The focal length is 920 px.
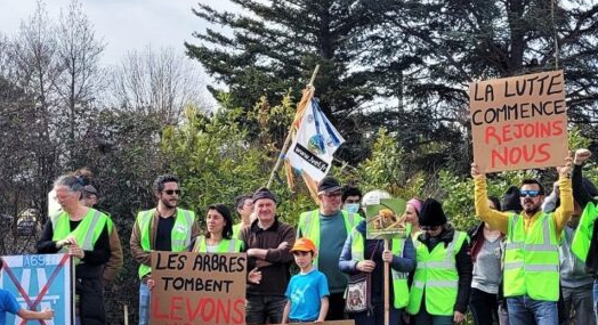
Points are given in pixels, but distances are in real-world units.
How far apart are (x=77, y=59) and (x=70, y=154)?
21404mm

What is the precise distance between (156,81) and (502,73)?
18.0 m

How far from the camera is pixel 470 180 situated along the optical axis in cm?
1474

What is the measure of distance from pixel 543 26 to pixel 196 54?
42.7 feet

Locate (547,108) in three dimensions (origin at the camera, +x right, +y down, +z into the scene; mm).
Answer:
(2320, -501, 8612)

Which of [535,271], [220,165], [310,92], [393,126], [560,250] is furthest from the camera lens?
[393,126]

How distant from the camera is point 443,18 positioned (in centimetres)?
2943

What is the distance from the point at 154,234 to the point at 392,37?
21972 mm

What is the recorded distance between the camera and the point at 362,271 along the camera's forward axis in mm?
8537

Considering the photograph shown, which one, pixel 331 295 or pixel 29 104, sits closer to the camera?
pixel 331 295

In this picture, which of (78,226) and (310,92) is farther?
(310,92)

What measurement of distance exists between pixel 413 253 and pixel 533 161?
1.43 m

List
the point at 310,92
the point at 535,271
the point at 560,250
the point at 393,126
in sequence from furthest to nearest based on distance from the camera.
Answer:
the point at 393,126
the point at 310,92
the point at 560,250
the point at 535,271

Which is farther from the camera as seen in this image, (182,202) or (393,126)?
(393,126)

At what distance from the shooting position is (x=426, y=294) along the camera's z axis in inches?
354

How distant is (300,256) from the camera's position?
834 cm

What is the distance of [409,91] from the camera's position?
101 feet

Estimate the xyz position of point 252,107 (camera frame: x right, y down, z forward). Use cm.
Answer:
(-164, -194, 3262)

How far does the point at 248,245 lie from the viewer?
9088 mm

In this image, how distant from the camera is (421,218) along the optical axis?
30.1 ft

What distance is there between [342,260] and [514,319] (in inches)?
65.1

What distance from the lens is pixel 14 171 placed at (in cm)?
1260

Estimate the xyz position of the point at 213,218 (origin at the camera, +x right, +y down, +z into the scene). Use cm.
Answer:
(-82, 54, 896)
